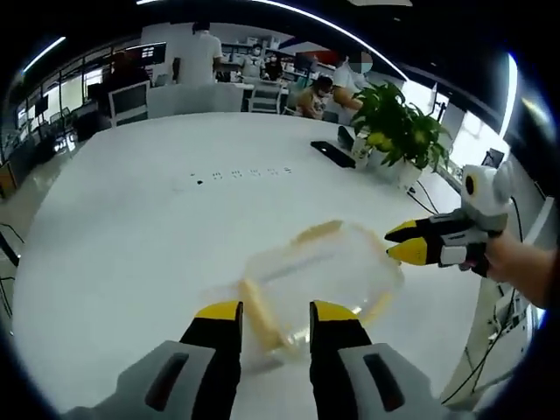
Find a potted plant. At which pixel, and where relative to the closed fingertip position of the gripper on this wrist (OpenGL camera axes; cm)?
(398, 131), offset (36.3, 30.3, -29.3)

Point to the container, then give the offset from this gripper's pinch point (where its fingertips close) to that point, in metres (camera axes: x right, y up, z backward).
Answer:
(319, 282), offset (0.062, -0.039, -0.115)

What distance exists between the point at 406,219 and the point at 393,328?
326 millimetres

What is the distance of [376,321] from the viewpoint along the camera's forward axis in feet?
0.67

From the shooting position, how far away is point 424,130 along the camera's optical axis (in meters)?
0.36

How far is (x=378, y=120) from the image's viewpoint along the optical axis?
443 millimetres

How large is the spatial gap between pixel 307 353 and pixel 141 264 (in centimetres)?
23.6

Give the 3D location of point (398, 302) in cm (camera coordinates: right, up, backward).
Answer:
(19.8, -13.9, -23.0)

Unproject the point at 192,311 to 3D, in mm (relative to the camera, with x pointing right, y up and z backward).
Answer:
(-95, -106, -174)

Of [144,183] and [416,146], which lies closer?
[144,183]

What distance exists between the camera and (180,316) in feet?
0.54

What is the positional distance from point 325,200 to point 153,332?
37.8 centimetres

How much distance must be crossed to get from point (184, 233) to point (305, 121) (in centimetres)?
91.7

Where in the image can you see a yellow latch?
[258,306]

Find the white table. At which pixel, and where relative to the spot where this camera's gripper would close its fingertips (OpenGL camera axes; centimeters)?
(131, 236), offset (-21.9, 2.1, -9.3)

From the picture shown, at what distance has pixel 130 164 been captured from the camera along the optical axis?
34.4cm

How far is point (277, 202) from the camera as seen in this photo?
13.54 inches

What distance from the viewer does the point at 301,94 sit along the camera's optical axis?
197.0cm

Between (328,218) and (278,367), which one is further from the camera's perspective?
(328,218)

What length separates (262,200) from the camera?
1.108ft

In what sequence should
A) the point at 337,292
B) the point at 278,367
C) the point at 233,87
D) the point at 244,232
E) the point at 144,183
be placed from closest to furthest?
the point at 278,367 < the point at 337,292 < the point at 244,232 < the point at 144,183 < the point at 233,87

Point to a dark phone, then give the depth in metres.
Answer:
[332,153], 0.579 metres
